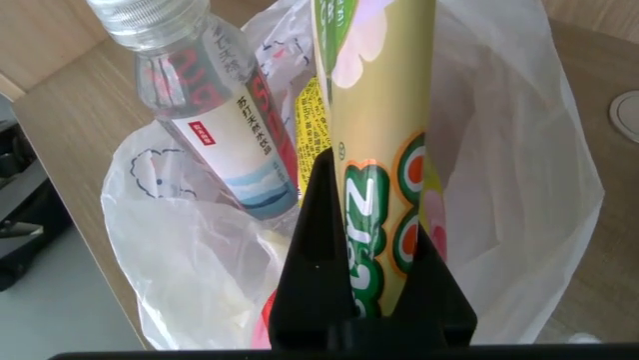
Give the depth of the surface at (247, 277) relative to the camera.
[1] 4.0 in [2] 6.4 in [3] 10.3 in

2

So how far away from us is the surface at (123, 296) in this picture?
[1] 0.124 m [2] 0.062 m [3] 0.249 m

3

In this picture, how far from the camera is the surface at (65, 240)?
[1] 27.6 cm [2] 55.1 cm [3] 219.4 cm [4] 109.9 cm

4

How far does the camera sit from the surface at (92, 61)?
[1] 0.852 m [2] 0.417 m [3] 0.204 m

2

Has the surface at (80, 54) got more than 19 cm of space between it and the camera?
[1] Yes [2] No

1

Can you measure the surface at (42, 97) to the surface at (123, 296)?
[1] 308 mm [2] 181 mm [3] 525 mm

1

